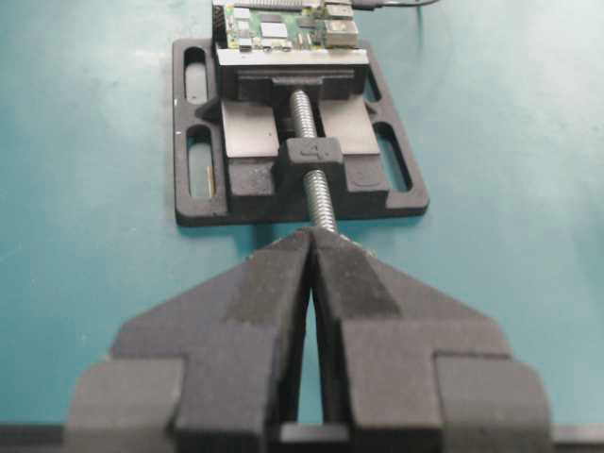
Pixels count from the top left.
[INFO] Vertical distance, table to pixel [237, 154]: 0.030 m
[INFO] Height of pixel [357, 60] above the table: 0.058 m
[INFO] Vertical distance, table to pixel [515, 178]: 0.000 m
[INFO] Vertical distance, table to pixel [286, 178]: 0.041 m
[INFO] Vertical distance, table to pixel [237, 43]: 0.058 m
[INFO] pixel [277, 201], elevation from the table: 0.020 m
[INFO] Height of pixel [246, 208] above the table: 0.015 m
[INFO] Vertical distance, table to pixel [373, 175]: 0.028 m
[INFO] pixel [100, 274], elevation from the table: 0.000 m
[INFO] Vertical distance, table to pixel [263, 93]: 0.039 m
